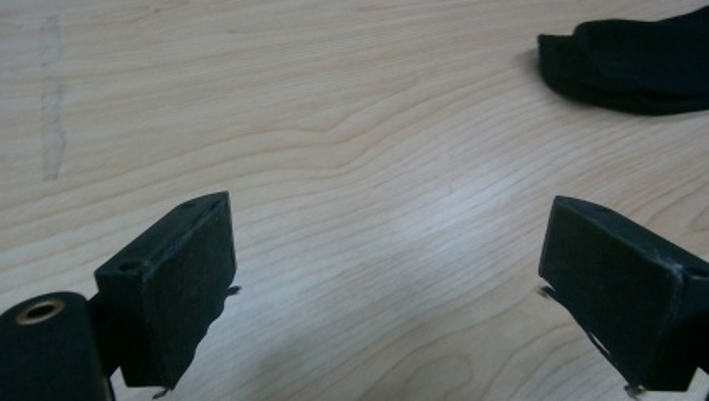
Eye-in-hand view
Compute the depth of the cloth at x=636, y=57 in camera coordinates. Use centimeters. Its depth is about 22 cm.
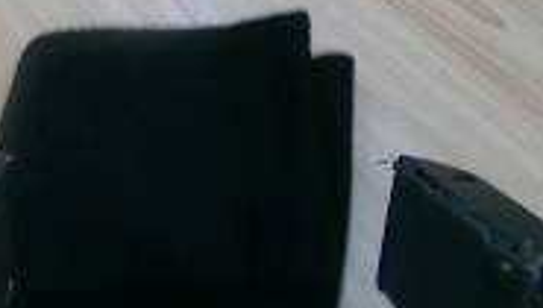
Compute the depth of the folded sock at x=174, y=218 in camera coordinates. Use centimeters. Its depth is about 15 cm.
